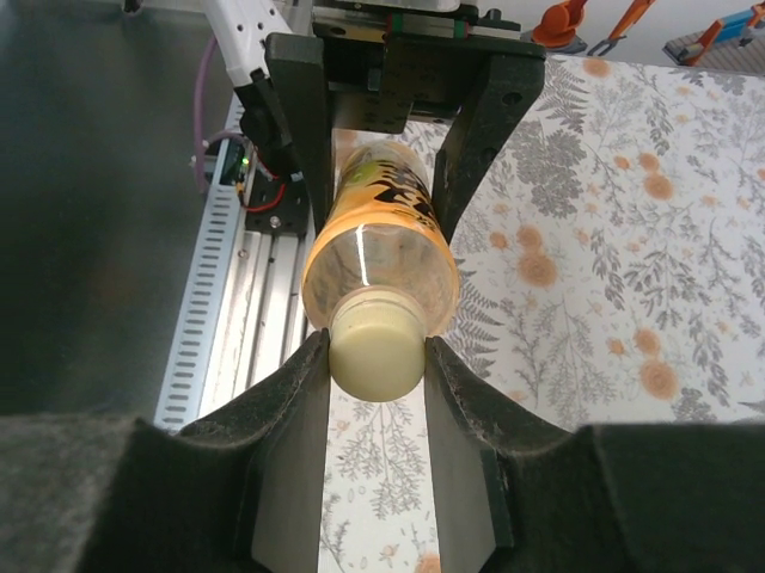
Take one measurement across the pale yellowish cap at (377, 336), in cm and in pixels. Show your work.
Real size ≈ 3.6 cm
Endpoints: (377, 288), (377, 401)
Apparent size = 401 - 288 = 113 px
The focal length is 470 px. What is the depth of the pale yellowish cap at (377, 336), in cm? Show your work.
Depth = focal length * real size / apparent size = 470 * 3.6 / 113 = 15.0 cm
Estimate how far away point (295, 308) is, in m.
0.50
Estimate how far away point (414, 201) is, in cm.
19.6
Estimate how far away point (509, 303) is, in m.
0.53
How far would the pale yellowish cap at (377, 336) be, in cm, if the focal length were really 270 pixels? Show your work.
Depth = focal length * real size / apparent size = 270 * 3.6 / 113 = 8.6 cm
